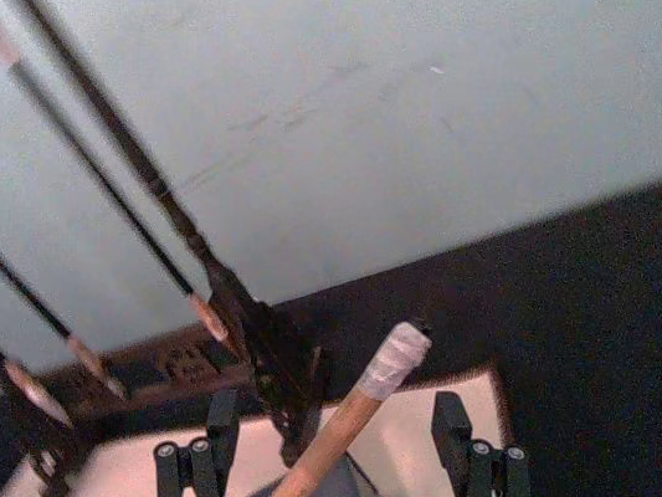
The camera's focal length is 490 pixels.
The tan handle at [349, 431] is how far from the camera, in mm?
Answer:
199 mm.
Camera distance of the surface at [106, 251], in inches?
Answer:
21.0 in.
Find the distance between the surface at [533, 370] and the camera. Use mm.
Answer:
305 mm.
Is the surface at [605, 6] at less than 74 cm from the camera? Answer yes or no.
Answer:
Yes.
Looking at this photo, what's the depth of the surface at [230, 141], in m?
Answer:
0.430 m.
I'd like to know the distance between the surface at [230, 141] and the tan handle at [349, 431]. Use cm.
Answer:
30.3 cm.
